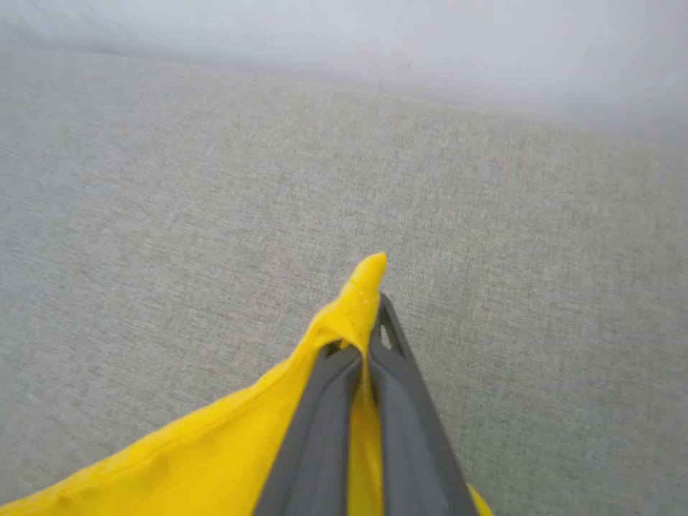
* **pixel (462,213)-to-pixel (550,116) depth gap:** 122 millimeters.
* **d(pixel (462,213), pixel (591,264)):** 67 millimeters.
* **pixel (536,266) z distance from camera:** 165 millimeters.
